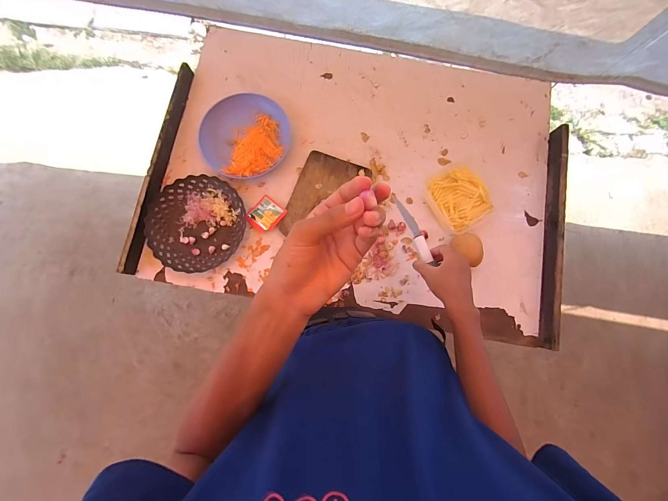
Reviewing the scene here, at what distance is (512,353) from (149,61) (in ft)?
9.143

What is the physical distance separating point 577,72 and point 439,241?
27.82 inches

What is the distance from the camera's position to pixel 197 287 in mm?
682

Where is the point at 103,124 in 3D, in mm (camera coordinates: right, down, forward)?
(-1395, -761, 1740)

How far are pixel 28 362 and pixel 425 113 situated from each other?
7.013 ft

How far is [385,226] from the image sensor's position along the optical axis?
2.301 feet

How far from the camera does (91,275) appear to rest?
1558mm

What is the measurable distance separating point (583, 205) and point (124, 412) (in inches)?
99.78

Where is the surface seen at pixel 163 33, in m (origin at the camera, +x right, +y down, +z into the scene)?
(-1.153, -1.467, 1.949)

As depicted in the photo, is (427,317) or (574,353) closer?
(427,317)

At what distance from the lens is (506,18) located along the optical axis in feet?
2.456

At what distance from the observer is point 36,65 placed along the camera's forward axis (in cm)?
178.3

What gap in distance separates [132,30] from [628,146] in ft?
10.353

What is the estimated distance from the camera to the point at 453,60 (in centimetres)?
88.0

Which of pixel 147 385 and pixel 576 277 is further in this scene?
pixel 576 277

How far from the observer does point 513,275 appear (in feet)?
2.231

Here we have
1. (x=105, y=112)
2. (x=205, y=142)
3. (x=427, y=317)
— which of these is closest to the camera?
(x=427, y=317)

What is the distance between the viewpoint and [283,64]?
778mm

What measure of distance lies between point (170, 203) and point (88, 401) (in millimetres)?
1315

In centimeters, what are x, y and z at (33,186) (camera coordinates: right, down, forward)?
(-156.5, -33.3, 150.1)

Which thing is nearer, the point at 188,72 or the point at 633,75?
the point at 188,72

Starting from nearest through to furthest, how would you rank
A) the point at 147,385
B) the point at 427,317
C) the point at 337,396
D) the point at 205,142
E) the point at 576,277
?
1. the point at 337,396
2. the point at 427,317
3. the point at 205,142
4. the point at 147,385
5. the point at 576,277

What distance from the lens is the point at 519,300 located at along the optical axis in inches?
26.41
